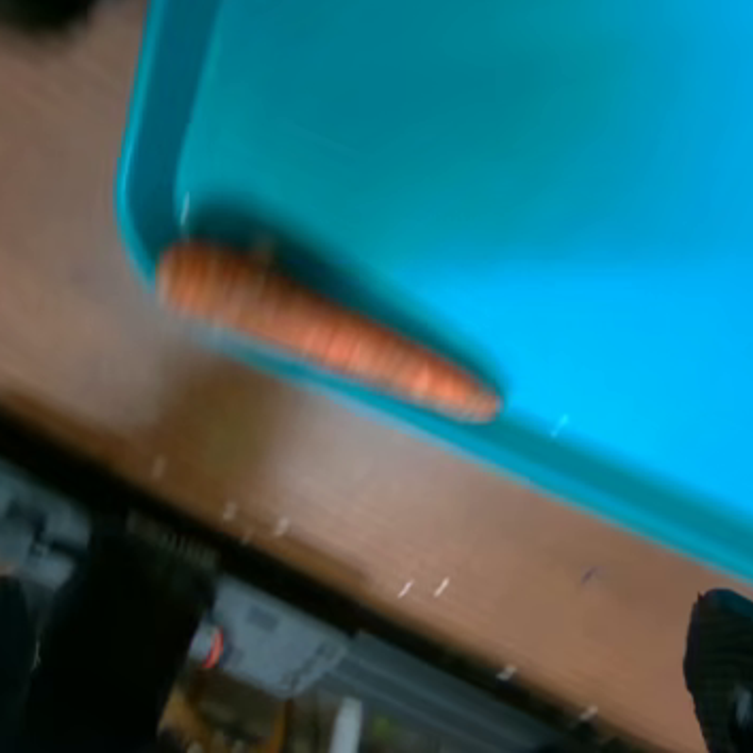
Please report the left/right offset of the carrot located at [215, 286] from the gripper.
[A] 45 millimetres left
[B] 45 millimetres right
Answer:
[A] 45 millimetres left
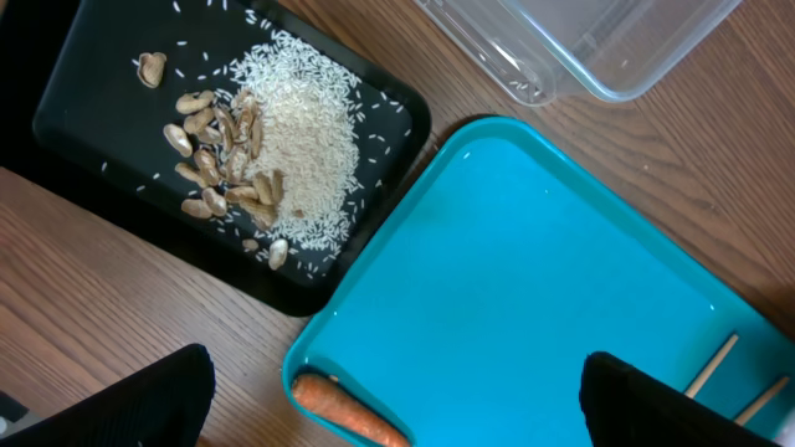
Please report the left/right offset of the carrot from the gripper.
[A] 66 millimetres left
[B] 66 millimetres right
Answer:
[A] 66 millimetres left
